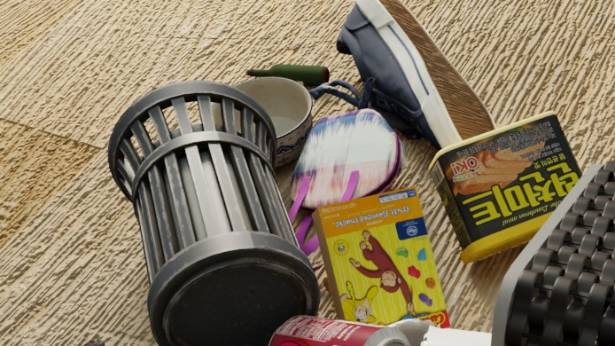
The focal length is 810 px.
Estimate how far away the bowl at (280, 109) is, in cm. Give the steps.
Opposite edges: (254, 77), (295, 160)
True size ≈ 10.3 cm
Size in the image = √((295 - 254)² + (160 - 77)²) = 93 px
Depth = focal length · true size / size in the image = 810 · 10.3 / 93 = 89.7 cm
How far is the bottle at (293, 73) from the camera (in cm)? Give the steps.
Opposite edges: (246, 73), (329, 77)
True size ≈ 10.2 cm
Size in the image = √((329 - 246)² + (77 - 73)²) = 83 px
Depth = focal length · true size / size in the image = 810 · 10.2 / 83 = 99.5 cm
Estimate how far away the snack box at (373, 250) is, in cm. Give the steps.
Opposite edges: (362, 197), (390, 324)
True size ≈ 11.4 cm
Size in the image = √((390 - 362)² + (324 - 197)²) = 130 px
Depth = focal length · true size / size in the image = 810 · 11.4 / 130 = 71.0 cm
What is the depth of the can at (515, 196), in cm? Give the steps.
Opposite edges: (446, 211), (578, 164)
True size ≈ 13.2 cm
Size in the image = √((578 - 446)² + (211 - 164)²) = 140 px
Depth = focal length · true size / size in the image = 810 · 13.2 / 140 = 76.4 cm
